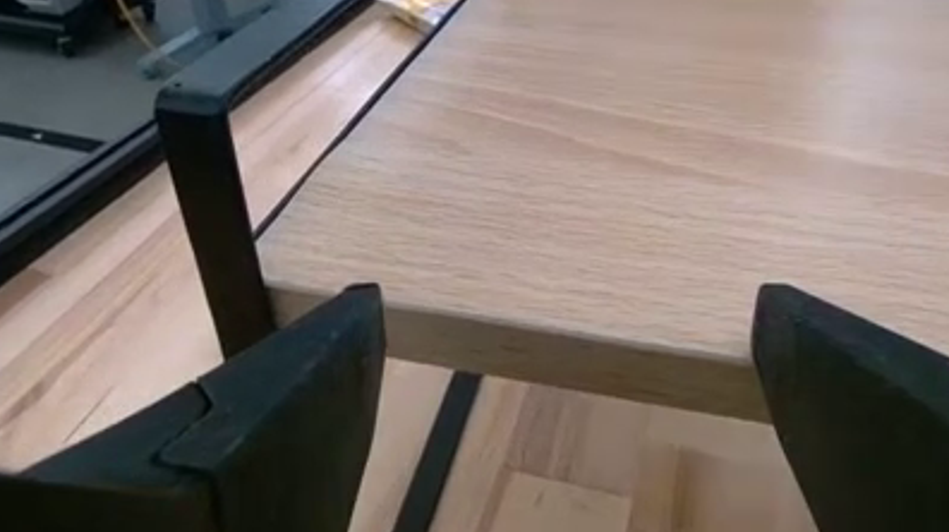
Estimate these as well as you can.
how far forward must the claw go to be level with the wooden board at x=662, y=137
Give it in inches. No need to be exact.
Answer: About 3 inches along the axis.
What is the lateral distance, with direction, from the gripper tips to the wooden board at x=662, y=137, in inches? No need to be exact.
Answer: 1 inch right, more or less.
